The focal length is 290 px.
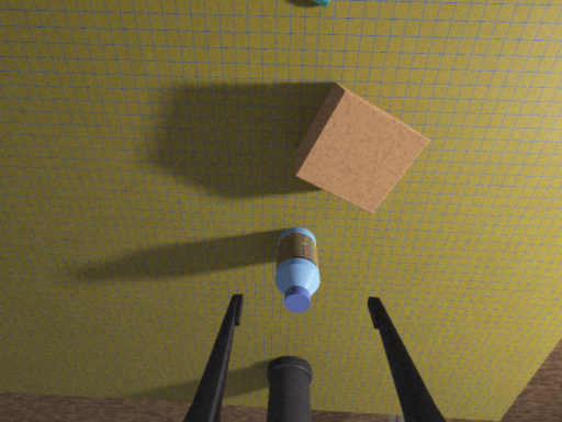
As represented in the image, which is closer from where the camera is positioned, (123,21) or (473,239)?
(123,21)

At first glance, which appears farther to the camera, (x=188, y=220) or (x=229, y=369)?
(x=229, y=369)

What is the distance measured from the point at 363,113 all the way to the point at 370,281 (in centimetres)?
29.0

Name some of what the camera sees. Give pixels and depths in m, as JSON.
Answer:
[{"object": "box", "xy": [356, 150], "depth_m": 0.289}, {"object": "bottle", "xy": [296, 268], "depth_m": 0.349}]

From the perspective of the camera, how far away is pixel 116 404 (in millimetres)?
1868

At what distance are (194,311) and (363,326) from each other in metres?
0.302

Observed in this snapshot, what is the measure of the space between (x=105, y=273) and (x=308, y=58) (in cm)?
44.9

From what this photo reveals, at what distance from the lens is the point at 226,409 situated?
1.838 meters

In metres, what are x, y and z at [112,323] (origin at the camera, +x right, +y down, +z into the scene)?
(-0.314, 0.209, 0.544)

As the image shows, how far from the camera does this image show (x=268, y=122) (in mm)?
353

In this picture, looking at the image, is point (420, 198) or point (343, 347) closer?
point (420, 198)

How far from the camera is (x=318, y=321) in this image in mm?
517

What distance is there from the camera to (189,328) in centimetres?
54.1

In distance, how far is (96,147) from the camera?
14.86 inches

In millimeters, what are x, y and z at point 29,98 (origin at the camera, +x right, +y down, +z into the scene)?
(-302, -135, 351)

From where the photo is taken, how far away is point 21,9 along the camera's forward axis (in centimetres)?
30.6

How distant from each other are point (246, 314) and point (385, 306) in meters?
0.240

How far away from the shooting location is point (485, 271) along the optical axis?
1.471 ft
